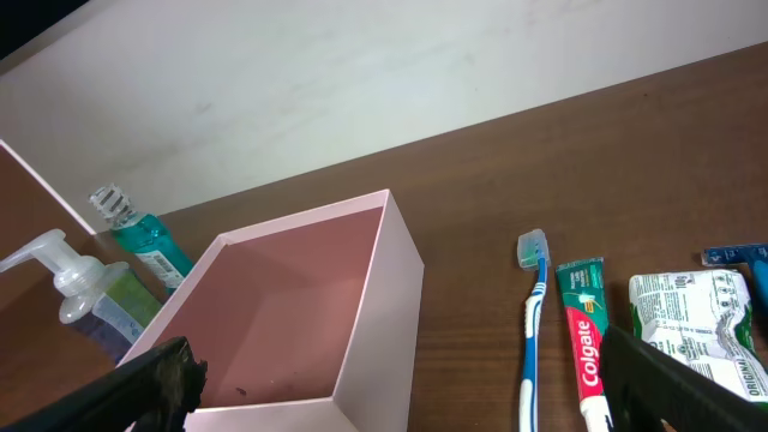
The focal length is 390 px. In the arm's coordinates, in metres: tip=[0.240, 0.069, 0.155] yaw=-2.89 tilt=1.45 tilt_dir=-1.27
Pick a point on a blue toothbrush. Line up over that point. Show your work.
Blue toothbrush: at (532, 241)
Spot straight below the gripper: below the picture
Offset right in the picture ~ 0.076 m
Offset up in the picture ~ 0.207 m
Picture right, in the arm's axes = (cos(yaw), sin(yaw)) = (cos(-2.89), sin(-2.89)) = (-0.969, -0.249)
Picture up, in the arm's axes = (-sin(yaw), cos(yaw)) = (0.249, -0.969)
Move = offset right * picture right + offset up * picture up = 0.076 * (-0.969, -0.249) + 0.207 * (0.249, -0.969) = (-0.022, -0.220) m
Target = tip + move = (0.240, 0.069) + (-0.022, -0.220) = (0.218, -0.151) m
Length of the move = sqrt((-0.022)**2 + (-0.220)**2) = 0.221 m
Lined up before moving (within 0.02 m)? 0.221 >= 0.02, so no
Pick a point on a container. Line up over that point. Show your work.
Container: at (292, 307)
Spot straight below the gripper: below the picture
Offset right in the picture ~ -0.170 m
Offset up in the picture ~ 0.234 m
Picture right, in the arm's axes = (cos(yaw), sin(yaw)) = (cos(-2.89), sin(-2.89)) = (-0.969, -0.249)
Picture up, in the arm's axes = (-sin(yaw), cos(yaw)) = (0.249, -0.969)
Move = offset right * picture right + offset up * picture up = -0.170 * (-0.969, -0.249) + 0.234 * (0.249, -0.969) = (0.223, -0.184) m
Target = tip + move = (0.240, 0.069) + (0.223, -0.184) = (0.463, -0.115) m
Length of the move = sqrt(0.223**2 + (-0.184)**2) = 0.289 m
Lined up before moving (within 0.02 m)? 0.289 >= 0.02, so no
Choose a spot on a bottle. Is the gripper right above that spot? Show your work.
Bottle: at (139, 232)
Spot straight below the gripper: below the picture
Offset right in the picture ~ -0.302 m
Offset up in the picture ~ 0.282 m
Picture right, in the arm's axes = (cos(yaw), sin(yaw)) = (cos(-2.89), sin(-2.89)) = (-0.969, -0.249)
Picture up, in the arm's axes = (-sin(yaw), cos(yaw)) = (0.249, -0.969)
Move = offset right * picture right + offset up * picture up = -0.302 * (-0.969, -0.249) + 0.282 * (0.249, -0.969) = (0.363, -0.198) m
Target = tip + move = (0.240, 0.069) + (0.363, -0.198) = (0.603, -0.129) m
Length of the move = sqrt(0.363**2 + (-0.198)**2) = 0.413 m
Lined up (within 0.02 m)? 0.413 >= 0.02, so no
